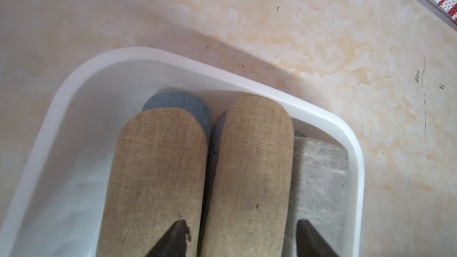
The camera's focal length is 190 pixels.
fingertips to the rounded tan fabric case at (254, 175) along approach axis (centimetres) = 4.2
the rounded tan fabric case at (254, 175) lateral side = right
